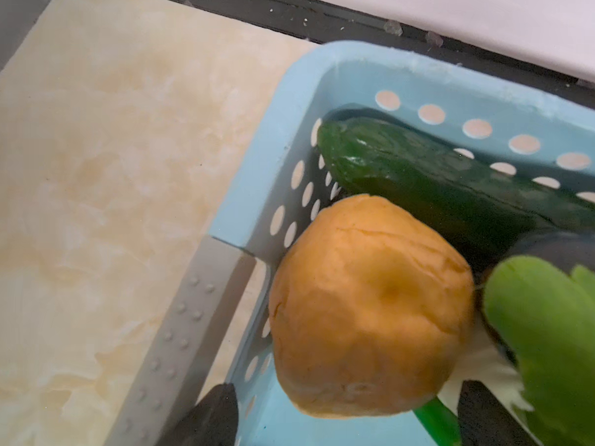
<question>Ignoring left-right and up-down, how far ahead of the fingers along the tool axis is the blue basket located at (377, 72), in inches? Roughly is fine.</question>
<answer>2 in</answer>
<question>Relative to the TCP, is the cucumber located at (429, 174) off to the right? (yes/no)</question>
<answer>Yes</answer>
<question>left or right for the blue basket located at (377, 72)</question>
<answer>Right</answer>
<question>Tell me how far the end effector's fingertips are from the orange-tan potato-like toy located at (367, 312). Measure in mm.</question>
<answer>32 mm</answer>
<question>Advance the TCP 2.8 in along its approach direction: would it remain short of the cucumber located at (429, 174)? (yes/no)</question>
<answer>No</answer>
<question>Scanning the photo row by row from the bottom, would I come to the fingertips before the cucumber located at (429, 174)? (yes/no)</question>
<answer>Yes</answer>
